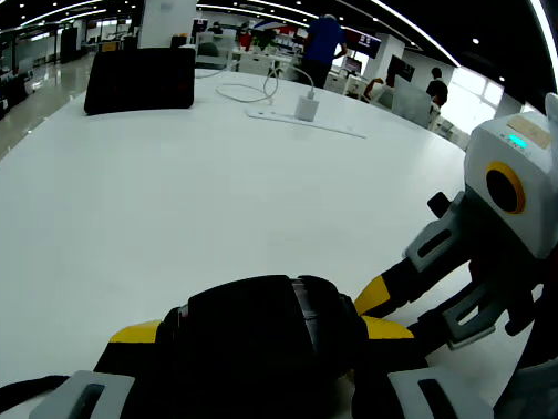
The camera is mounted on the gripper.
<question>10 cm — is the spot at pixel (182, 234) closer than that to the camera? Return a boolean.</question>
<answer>false</answer>
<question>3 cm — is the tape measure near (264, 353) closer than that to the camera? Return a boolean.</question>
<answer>false</answer>
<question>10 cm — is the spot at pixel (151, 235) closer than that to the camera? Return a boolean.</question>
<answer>false</answer>
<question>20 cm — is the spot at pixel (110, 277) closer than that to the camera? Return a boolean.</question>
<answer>true</answer>
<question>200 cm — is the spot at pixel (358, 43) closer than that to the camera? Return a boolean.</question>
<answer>false</answer>
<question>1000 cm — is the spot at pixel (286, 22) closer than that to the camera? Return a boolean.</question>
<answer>true</answer>
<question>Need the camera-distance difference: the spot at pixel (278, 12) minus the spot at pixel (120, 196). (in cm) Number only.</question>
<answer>447.9</answer>
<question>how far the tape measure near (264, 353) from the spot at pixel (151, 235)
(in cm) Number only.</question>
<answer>15.5</answer>
